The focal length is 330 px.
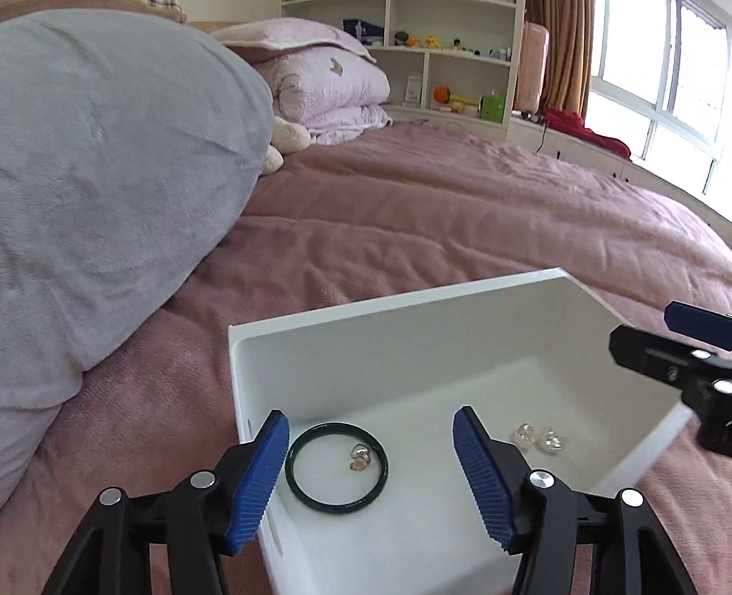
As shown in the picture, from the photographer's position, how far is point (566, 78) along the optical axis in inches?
54.46

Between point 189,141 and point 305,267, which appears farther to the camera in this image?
point 305,267

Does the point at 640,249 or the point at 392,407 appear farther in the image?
the point at 640,249

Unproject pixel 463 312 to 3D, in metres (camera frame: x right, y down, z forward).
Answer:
(0.072, 0.010, 0.238)

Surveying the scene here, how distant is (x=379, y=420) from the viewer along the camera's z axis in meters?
0.25

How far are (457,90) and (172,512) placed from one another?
159.0 centimetres

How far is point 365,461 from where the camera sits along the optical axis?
0.720ft

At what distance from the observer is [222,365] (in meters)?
0.28

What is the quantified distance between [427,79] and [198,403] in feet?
4.81

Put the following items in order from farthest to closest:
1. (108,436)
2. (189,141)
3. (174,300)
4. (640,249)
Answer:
1. (640,249)
2. (174,300)
3. (189,141)
4. (108,436)

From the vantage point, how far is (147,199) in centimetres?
22.1

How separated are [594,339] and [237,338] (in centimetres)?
28.3

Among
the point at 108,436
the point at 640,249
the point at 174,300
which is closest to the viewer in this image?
the point at 108,436

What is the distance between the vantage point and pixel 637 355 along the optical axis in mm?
105

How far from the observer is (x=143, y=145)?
0.20 metres

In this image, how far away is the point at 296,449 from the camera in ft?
0.73

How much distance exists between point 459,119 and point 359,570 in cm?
148.7

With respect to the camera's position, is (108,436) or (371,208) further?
(371,208)

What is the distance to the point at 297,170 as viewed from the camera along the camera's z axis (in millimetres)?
627

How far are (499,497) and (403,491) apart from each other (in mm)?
158

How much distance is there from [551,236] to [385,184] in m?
0.29

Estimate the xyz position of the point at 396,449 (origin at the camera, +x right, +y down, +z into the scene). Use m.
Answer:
(0.023, 0.113, 0.229)

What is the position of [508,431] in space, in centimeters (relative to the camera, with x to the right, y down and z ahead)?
(11.8, 10.7, 23.9)
